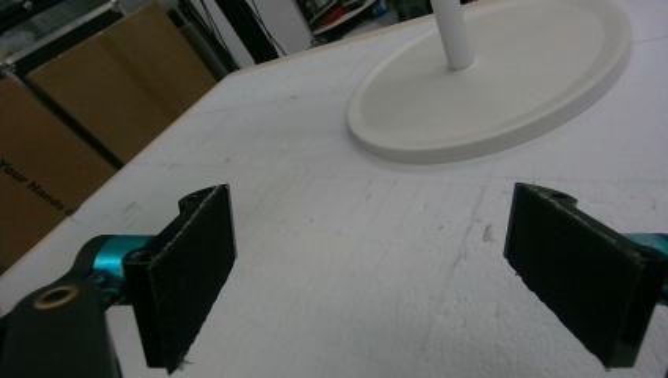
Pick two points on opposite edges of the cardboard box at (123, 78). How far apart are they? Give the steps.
Actual size ~ 64.4 cm
Edge pixels: (77, 119), (178, 31)
Size in pixels = sqrt((178 - 77)**2 + (119 - 31)**2) = 134 px
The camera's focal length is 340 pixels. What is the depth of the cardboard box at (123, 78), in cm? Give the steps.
Depth = focal length * actual size / size in pixels = 340 * 64.4 / 134 = 163.4 cm
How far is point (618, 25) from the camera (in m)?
0.220
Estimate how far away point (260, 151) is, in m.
0.368
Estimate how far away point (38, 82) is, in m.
1.393
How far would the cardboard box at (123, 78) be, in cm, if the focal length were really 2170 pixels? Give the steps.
Depth = focal length * actual size / size in pixels = 2170 * 64.4 / 134 = 1042.9 cm
